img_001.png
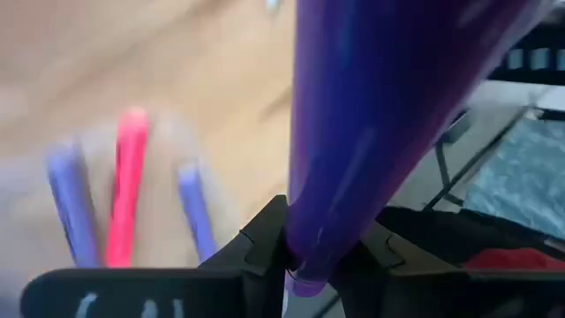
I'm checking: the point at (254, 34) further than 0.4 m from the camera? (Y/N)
N

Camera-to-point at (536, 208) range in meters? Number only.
1.933

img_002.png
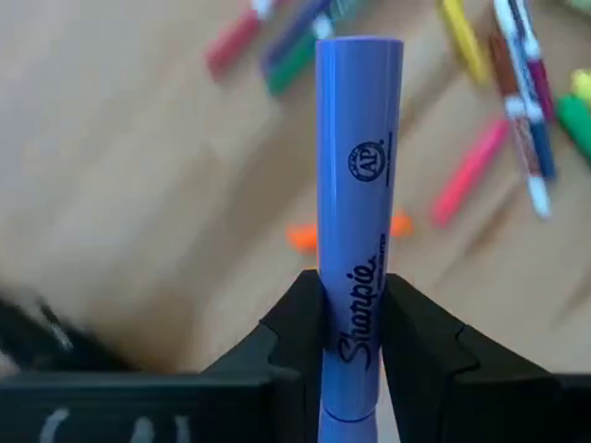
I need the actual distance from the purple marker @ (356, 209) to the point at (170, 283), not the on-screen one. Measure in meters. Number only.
0.239

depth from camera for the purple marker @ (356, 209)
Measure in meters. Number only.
0.080

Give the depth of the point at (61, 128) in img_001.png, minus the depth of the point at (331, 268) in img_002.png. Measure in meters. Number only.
0.110

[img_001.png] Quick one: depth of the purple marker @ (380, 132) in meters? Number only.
0.043

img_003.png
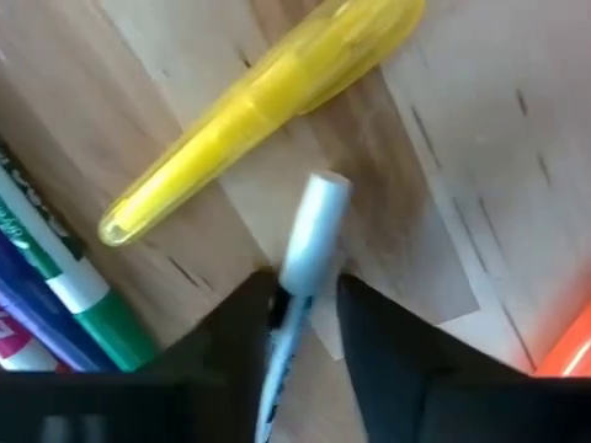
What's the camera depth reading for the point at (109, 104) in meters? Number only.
0.069

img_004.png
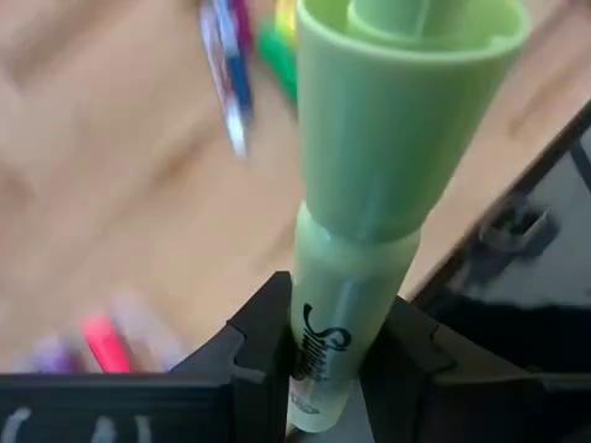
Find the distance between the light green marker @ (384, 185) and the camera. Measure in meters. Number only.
0.049

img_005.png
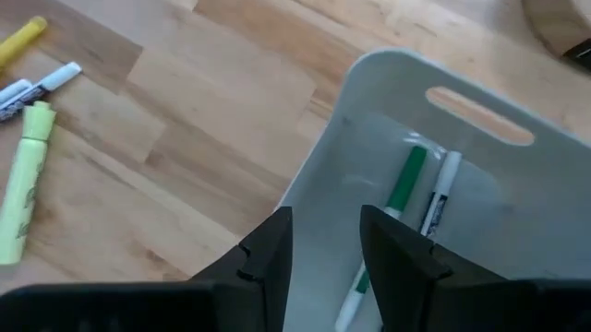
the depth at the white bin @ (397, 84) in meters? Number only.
0.166

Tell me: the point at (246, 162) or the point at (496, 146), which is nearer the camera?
point at (496, 146)

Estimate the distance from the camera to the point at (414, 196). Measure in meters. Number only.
0.208

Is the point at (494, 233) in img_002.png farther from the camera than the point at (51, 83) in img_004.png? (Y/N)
Y

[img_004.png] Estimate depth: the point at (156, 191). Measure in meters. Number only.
0.279

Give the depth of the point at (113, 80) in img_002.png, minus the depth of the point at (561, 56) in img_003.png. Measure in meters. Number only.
0.201

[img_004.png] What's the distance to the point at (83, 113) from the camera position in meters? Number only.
0.258

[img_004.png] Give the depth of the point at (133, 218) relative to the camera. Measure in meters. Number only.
0.278

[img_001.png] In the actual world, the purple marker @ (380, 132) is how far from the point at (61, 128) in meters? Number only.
0.229

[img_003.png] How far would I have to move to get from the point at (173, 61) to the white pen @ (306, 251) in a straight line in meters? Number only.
0.043

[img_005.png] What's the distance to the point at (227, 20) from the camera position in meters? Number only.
0.232

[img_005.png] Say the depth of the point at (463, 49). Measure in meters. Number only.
0.217

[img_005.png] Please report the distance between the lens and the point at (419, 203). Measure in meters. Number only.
0.207

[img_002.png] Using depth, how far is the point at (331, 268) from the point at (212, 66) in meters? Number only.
0.223

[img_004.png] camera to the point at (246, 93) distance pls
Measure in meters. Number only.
0.284

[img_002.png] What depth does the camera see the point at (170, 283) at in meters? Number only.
0.291

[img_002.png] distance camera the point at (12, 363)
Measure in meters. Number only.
0.276

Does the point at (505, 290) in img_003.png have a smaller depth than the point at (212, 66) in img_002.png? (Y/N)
Y

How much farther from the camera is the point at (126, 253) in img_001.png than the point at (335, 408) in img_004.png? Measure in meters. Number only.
0.142

